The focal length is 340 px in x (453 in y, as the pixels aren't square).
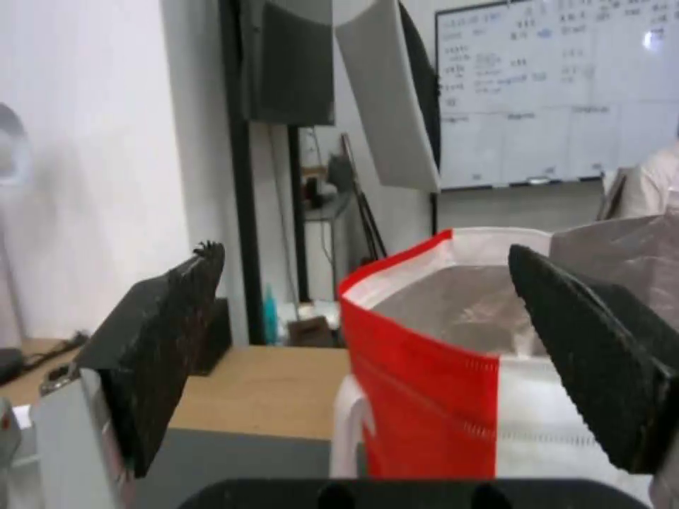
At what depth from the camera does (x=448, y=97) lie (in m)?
2.629

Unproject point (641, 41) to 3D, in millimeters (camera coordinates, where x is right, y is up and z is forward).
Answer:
(2085, 1106, 2399)

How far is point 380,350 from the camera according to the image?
218mm

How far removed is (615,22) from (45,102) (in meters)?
3.202

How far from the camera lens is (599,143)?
8.360 ft

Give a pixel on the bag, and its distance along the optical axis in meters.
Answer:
(425,396), 0.193 meters

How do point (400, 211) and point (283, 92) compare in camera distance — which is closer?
point (283, 92)

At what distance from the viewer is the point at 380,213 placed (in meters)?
3.047

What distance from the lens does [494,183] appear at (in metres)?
2.674

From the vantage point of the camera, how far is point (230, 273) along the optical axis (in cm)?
104.7

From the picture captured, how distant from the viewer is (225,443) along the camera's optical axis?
22.39 inches

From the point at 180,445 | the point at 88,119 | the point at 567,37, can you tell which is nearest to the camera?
the point at 180,445

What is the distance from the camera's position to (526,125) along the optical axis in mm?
2595

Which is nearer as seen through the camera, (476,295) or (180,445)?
(476,295)

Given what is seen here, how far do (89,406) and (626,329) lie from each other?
0.114 m

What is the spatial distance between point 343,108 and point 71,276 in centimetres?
236.6

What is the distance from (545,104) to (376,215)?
4.694ft

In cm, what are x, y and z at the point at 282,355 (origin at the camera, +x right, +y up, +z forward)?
(-13.8, -18.0, 79.7)
